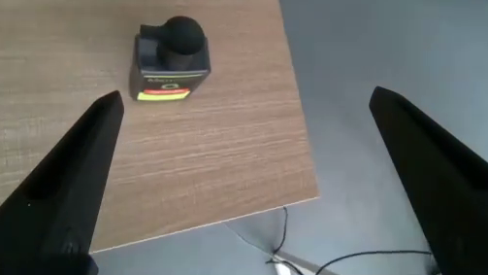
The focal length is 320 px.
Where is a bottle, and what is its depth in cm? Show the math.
Position in the image: (170, 68)
Edges: (133, 58), (209, 58)
Size in the image = 209 - 133 = 76 px
Actual size ≈ 6.5 cm
Depth = focal length * actual size / size in the image = 320 * 6.5 / 76 = 27.4 cm
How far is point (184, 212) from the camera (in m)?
0.340
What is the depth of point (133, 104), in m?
0.347
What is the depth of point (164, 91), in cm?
30.8
